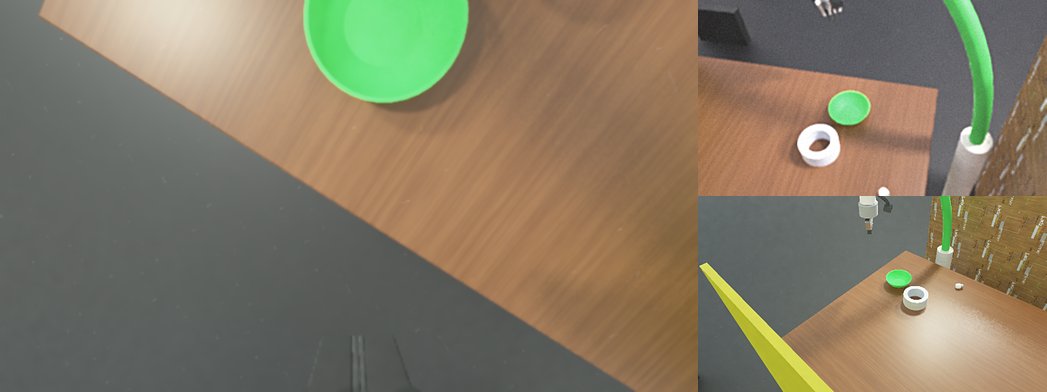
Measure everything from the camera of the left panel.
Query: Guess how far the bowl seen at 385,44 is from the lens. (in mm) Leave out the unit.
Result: 339
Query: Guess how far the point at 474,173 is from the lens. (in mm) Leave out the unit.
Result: 368
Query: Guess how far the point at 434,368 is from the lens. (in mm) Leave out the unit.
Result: 1168
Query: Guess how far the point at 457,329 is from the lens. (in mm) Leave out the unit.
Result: 1134
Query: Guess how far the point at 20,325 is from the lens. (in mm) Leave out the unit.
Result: 1178
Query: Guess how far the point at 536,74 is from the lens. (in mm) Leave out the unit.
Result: 345
